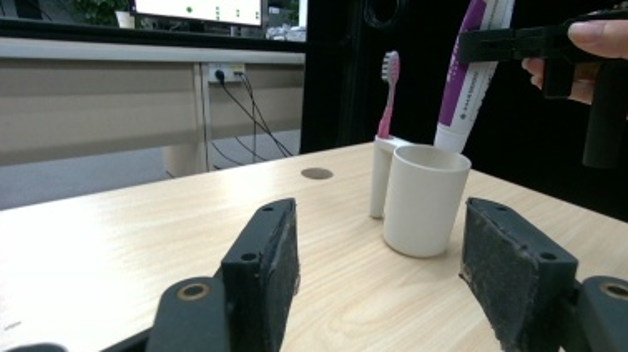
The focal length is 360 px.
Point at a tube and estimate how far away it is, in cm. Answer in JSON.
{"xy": [459, 107], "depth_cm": 30.6}
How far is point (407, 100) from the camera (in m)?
1.314
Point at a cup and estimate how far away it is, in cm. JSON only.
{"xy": [419, 175], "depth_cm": 32.0}
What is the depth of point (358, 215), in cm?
43.3
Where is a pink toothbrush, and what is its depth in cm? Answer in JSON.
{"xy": [392, 62], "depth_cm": 36.2}
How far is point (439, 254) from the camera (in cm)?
36.8
